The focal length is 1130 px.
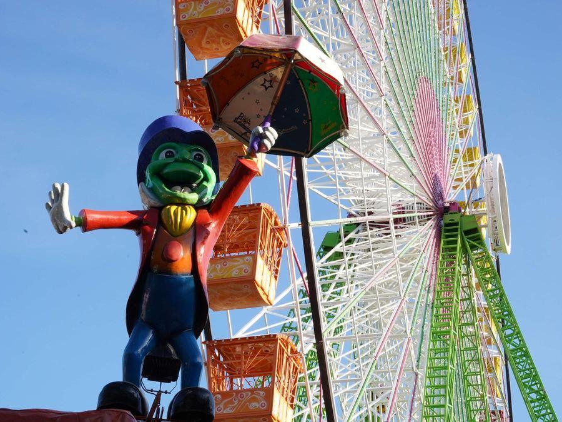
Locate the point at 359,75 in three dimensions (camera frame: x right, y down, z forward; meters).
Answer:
(1.38, -2.37, 19.77)

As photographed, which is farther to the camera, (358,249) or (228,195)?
(358,249)

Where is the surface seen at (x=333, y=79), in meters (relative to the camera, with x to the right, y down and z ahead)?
(0.45, -1.14, 9.81)

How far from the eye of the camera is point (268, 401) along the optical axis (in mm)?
12431

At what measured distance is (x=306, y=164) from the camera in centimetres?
1551

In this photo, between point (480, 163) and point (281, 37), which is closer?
point (281, 37)

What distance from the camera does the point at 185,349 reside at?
8468 millimetres

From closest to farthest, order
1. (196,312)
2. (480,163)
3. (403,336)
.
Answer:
(196,312), (403,336), (480,163)

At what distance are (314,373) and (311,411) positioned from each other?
735 centimetres

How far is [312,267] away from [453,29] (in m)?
11.1

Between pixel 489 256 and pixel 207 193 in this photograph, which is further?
pixel 489 256

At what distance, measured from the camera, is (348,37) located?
60.0ft

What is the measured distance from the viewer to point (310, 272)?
42.4 ft

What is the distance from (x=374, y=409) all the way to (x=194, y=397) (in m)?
11.9

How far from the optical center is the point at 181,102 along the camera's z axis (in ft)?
45.1

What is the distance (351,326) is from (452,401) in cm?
264

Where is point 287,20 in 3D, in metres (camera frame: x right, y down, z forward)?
(0.08, -2.19, 13.05)

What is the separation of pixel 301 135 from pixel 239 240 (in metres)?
3.47

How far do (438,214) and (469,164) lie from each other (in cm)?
467

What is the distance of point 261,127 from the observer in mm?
9072

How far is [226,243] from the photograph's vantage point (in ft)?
43.4

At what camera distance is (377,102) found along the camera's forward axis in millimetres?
18471

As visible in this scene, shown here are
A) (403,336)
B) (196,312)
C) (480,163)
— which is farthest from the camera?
(480,163)
